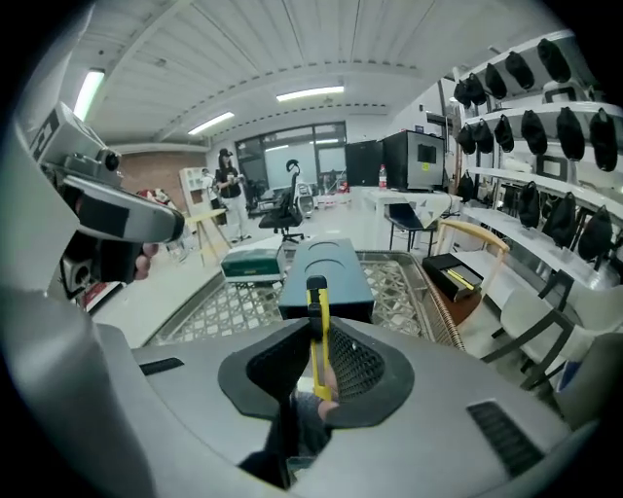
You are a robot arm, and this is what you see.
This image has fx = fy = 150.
(1) Which is the closer of the two, the spot at pixel (x=187, y=289) or the spot at pixel (x=407, y=288)? Format: JSON
Solution: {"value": "spot at pixel (x=407, y=288)"}
(2) How far back from the spot at pixel (x=243, y=260) is the spot at pixel (x=442, y=240) along the optical axis in feet? Roughly is fine. Format: JSON
Solution: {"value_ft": 1}
(3) depth check: the spot at pixel (x=364, y=149) beyond the spot at pixel (x=353, y=200)? Format: JSON
Solution: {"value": false}
(4) I want to know how far the spot at pixel (x=442, y=240) is from the spot at pixel (x=187, y=289). In feet, please. Roughly is fine. Format: JSON
Solution: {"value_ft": 8}
